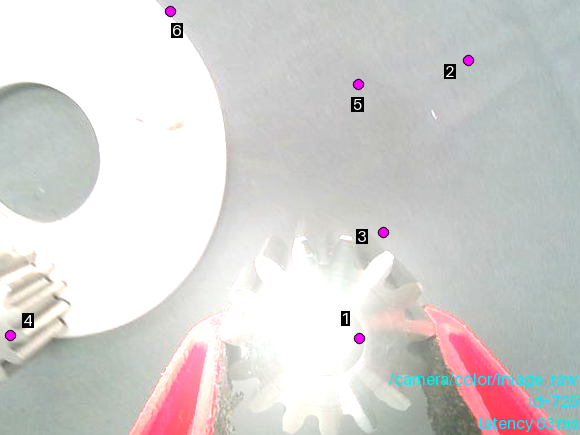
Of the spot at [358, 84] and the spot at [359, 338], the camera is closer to the spot at [359, 338].
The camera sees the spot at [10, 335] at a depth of 13.3 cm.
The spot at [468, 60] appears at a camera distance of 15.1 cm.
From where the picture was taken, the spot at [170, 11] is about 14.8 cm away.
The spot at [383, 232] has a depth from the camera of 15.9 cm.
